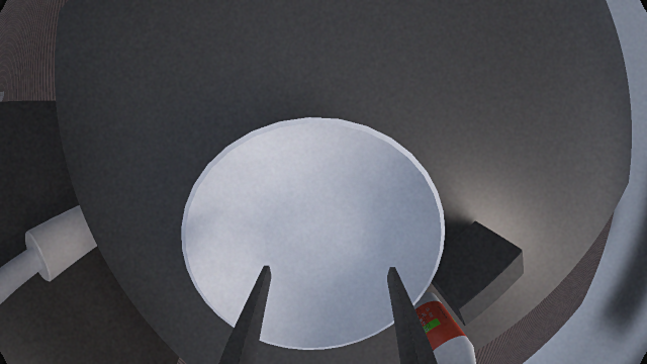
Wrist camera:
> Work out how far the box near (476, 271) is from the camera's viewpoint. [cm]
Roughly 14.0 centimeters
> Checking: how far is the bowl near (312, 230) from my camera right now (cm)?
Roughly 16.5 centimeters
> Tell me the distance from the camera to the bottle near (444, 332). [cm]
Roughly 14.3 centimeters
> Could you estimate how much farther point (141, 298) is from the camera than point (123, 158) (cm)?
Roughly 3.3 centimeters
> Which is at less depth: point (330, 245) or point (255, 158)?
Point (255, 158)
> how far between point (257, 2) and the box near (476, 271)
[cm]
Roughly 26.4 centimeters
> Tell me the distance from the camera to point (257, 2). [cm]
Roughly 12.6 centimeters
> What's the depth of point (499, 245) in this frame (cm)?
Roughly 14.1 centimeters
